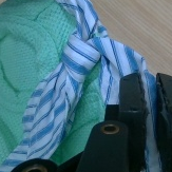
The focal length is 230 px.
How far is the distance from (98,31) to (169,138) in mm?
65

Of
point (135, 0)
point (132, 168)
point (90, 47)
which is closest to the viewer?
point (132, 168)

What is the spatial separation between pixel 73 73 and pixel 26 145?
0.036m

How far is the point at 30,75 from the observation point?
11.3 centimetres

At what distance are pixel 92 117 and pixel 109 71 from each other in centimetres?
2.1

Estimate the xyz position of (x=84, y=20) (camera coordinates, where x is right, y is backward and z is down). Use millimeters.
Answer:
(0, -111, -32)

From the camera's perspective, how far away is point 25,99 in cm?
11.6

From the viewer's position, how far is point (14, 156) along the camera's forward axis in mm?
105

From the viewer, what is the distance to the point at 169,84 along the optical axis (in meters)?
0.086

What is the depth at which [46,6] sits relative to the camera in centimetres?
12.0

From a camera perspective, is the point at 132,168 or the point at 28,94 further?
the point at 28,94

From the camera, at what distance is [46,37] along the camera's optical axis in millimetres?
114

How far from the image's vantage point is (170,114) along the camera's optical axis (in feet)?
0.237

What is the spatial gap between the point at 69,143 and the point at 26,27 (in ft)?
0.190

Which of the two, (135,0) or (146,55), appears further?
(135,0)

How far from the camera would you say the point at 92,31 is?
0.366 ft

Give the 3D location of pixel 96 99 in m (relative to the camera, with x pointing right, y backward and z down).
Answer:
(0.005, -0.101, 0.006)

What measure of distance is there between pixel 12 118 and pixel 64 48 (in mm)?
44

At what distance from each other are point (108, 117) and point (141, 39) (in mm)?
136

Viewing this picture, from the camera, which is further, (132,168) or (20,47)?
(20,47)

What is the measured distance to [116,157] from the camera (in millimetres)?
58

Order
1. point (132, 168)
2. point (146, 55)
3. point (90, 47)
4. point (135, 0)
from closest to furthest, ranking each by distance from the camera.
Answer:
point (132, 168) < point (90, 47) < point (146, 55) < point (135, 0)

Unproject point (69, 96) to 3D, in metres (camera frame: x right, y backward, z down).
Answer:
(-0.007, -0.103, 0.004)
